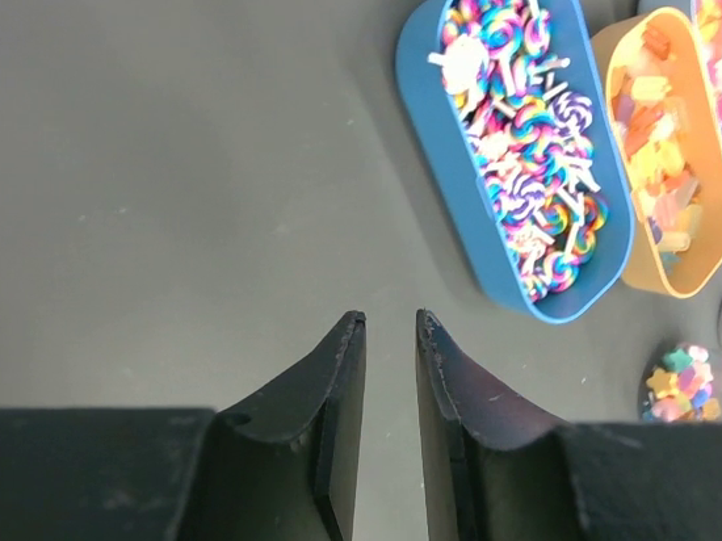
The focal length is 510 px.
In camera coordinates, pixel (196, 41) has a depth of 21 centimetres.
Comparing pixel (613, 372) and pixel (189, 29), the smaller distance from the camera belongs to pixel (189, 29).
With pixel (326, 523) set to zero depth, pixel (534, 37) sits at 19 centimetres.
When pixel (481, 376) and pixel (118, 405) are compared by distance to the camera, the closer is pixel (481, 376).
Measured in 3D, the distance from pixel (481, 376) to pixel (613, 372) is 34 centimetres.
